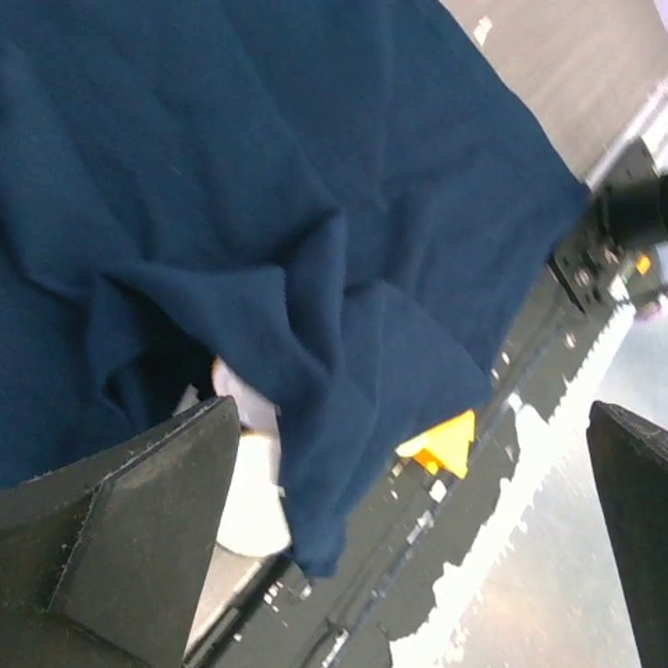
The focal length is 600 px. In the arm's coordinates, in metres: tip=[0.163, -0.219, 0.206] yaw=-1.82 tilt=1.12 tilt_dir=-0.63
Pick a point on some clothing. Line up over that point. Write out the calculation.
Clothing: pixel (157, 184)
Spot straight below the gripper: (177, 408)
Gap right in the image ≈ -0.017 m
Gap up in the image ≈ 0.111 m
Image right, in the arm's axes = (cos(yaw), sin(yaw)) = (cos(-1.82), sin(-1.82)) = (-0.247, -0.969)
Image up, in the arm's axes = (-sin(yaw), cos(yaw)) = (0.969, -0.247)
Move = gap right × image right + gap up × image up = -0.017 × (-0.247, -0.969) + 0.111 × (0.969, -0.247) = (0.112, -0.011) m
New position = tip + move = (0.163, -0.219) + (0.112, -0.011) = (0.275, -0.230) m
Length of the move = √(0.112² + (-0.011)²) = 0.113 m
Already lined up (within 0.02 m)? 0.113 ≥ 0.02, so no
